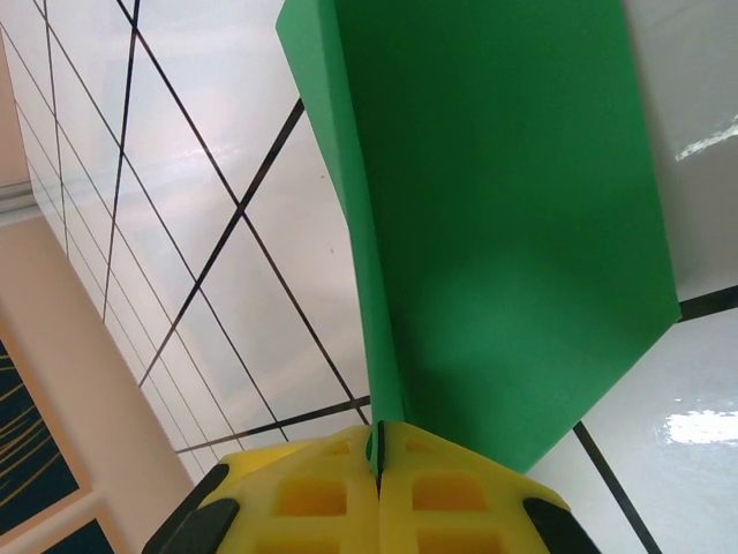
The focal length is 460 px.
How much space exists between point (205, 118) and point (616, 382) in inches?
7.15

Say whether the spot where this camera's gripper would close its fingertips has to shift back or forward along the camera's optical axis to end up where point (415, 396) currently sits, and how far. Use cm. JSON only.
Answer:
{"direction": "forward", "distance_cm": 4.8}

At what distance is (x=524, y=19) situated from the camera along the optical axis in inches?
3.46

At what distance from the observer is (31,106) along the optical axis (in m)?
0.42

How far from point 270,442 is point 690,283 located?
27.3 cm

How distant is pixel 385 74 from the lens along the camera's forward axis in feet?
0.38

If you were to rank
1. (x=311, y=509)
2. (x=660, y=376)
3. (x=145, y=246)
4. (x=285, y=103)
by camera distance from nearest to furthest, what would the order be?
(x=311, y=509), (x=660, y=376), (x=285, y=103), (x=145, y=246)

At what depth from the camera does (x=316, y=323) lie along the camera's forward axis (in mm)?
196

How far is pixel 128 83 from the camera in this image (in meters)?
0.24

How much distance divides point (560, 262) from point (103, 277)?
512mm

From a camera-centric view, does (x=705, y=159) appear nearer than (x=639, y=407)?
Yes

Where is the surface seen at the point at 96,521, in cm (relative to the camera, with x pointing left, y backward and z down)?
(34.4, -57.0, 30.2)

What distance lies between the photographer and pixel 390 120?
0.12 m

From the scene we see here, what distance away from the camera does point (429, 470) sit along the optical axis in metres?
0.07

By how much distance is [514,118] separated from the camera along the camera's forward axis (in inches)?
3.75

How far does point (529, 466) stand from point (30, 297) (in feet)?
2.32

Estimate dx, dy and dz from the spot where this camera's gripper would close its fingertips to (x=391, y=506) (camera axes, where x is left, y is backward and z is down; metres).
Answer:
(-0.001, 0.032, -0.004)

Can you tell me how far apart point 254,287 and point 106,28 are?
0.506ft

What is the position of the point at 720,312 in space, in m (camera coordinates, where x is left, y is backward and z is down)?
(-0.066, -0.085, 0.006)

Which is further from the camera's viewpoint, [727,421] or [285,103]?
[285,103]

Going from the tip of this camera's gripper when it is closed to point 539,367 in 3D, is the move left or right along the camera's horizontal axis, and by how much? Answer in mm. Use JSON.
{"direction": "right", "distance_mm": 40}

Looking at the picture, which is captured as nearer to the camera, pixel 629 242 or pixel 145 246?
pixel 629 242

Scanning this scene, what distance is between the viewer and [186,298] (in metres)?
0.31

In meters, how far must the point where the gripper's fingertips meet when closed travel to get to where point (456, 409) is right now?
0.05

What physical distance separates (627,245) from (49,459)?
27.67 inches

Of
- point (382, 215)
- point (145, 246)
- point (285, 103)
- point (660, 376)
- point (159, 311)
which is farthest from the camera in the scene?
point (159, 311)

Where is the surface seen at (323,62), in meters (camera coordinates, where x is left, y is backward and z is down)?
(0.013, -0.132, -0.064)
